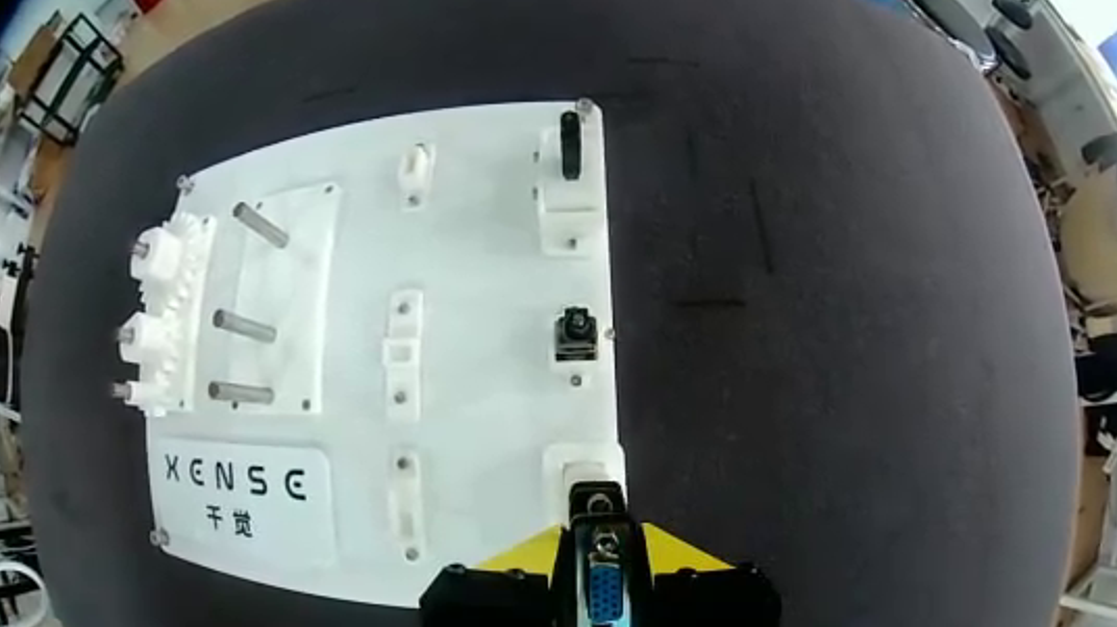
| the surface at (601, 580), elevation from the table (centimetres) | 10 |
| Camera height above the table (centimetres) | 20 |
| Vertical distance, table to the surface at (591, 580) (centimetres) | 9 |
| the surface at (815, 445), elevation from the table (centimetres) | 0 |
